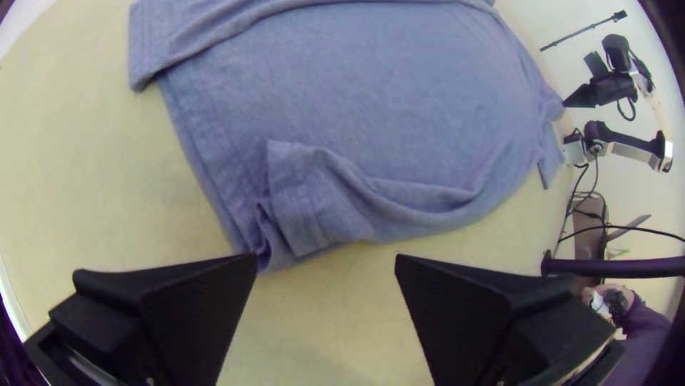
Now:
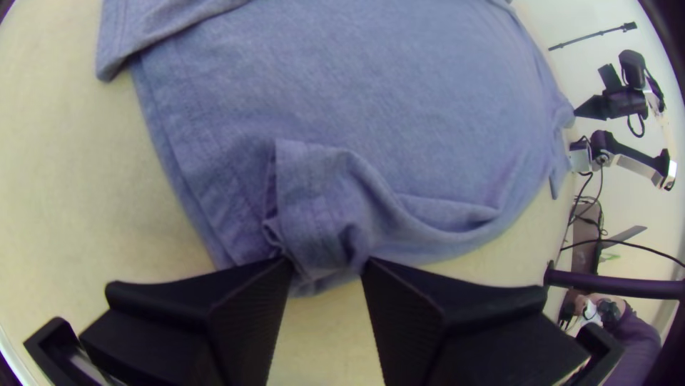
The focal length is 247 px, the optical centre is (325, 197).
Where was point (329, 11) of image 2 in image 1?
[314, 32]
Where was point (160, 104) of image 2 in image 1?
[183, 108]
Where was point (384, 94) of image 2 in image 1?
[361, 97]
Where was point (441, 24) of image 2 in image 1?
[416, 33]
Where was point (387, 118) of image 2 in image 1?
[363, 115]
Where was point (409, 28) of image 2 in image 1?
[385, 40]
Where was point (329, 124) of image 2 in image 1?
[314, 121]
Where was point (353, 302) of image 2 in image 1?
[340, 268]
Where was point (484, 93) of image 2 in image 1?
[460, 91]
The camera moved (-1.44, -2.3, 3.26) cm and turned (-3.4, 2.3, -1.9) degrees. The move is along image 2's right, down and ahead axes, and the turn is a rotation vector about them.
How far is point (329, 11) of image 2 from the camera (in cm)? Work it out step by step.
In image 1: (314, 32)
Lens distortion: too large to triangulate
Estimated depth ≈ 13.6 cm
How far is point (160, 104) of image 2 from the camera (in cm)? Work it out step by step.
In image 1: (183, 108)
Lens distortion: too large to triangulate
Estimated depth ≈ 10.0 cm
